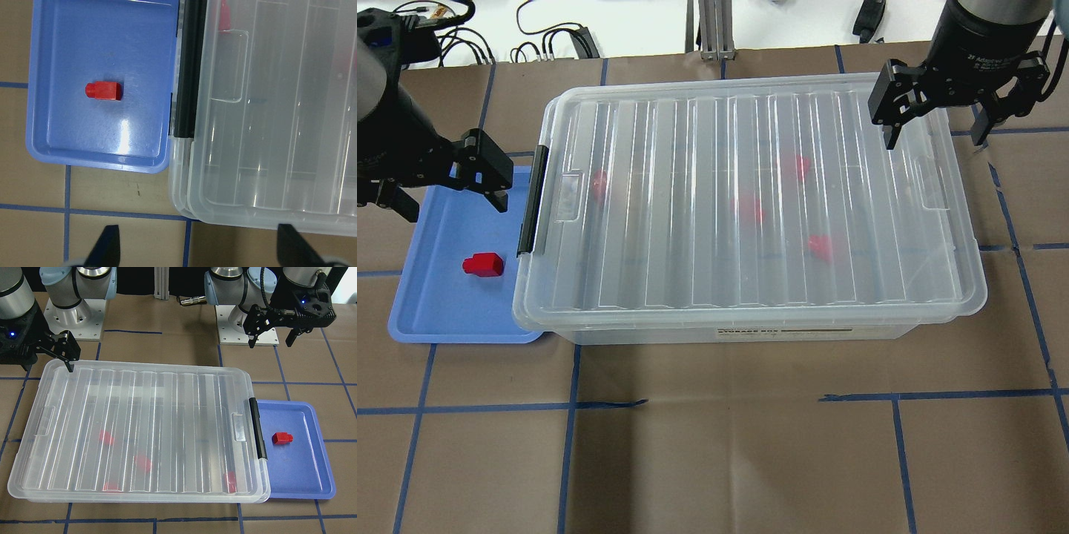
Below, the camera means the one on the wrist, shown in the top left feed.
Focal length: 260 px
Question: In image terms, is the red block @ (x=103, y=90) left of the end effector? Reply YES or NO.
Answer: YES

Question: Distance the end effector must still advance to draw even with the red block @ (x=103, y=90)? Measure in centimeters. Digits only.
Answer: 30.9

